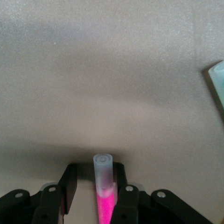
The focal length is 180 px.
Question: the depth at the spot at pixel 18,77 (meters)? Roughly is fine. Return JSON.
Answer: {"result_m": 0.13}

Question: Who's closer to the camera, the spot at pixel 202,161 or the spot at pixel 107,49? Return JSON.
Answer: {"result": "spot at pixel 107,49"}

Question: Would you say the spot at pixel 174,31 sits under 0.19 meters away from the camera? Return JSON.
Answer: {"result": true}

Question: The spot at pixel 107,49 and the spot at pixel 184,103: distance (meters)? Roughly is fine. Return JSON.
Answer: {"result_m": 0.07}

Question: Looking at this photo, what's the depth of the spot at pixel 3,28 (meters)? Roughly is fine. Return JSON.
Answer: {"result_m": 0.11}

